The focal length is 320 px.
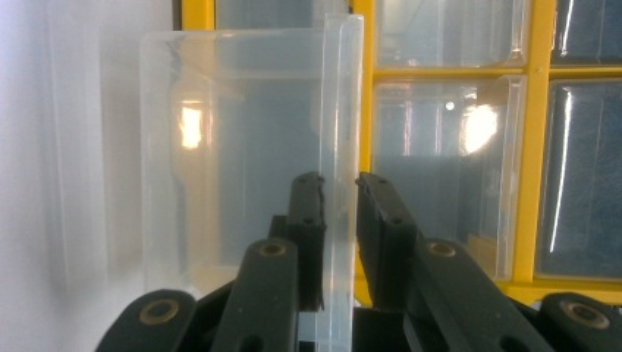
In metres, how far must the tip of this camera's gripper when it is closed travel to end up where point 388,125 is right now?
0.09

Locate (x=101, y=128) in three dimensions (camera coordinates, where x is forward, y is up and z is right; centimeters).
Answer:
(13.7, 2.1, -9.0)

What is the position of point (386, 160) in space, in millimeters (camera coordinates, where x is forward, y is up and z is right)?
(191, 10, 46)

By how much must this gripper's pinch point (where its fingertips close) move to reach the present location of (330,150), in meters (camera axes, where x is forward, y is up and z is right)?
(-0.029, 0.015, -0.004)

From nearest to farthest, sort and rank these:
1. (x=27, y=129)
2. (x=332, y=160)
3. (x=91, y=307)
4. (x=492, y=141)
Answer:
1. (x=332, y=160)
2. (x=27, y=129)
3. (x=91, y=307)
4. (x=492, y=141)

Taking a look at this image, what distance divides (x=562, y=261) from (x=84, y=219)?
249 millimetres

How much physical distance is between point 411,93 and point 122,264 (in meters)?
0.18

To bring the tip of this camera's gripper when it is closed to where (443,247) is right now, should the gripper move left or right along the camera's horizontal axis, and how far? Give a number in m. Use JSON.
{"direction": "right", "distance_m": 0.021}

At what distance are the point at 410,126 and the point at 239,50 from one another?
12.4cm

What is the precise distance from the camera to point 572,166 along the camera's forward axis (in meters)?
0.18

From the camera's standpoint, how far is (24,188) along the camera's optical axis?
104 millimetres

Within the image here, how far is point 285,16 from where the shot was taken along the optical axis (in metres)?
0.19

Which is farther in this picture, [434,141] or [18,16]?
[434,141]

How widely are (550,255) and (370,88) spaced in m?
0.14

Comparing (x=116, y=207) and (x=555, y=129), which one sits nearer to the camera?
(x=116, y=207)

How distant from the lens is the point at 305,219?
7.5cm

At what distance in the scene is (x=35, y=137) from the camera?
0.11 meters

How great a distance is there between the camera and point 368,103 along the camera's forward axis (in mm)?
179

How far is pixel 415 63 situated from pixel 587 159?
11.3cm

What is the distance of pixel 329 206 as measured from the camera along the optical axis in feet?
0.28

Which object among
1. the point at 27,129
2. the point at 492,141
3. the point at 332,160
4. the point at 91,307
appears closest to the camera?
the point at 332,160

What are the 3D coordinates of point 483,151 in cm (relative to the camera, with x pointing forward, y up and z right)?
(18.4, 1.5, 10.1)

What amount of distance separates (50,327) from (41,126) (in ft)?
0.24

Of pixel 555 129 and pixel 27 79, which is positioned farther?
pixel 555 129

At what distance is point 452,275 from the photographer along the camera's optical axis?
0.06m

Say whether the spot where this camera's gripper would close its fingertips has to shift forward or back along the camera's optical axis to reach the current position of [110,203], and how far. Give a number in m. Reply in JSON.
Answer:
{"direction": "forward", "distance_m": 0.030}

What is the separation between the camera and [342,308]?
0.299ft
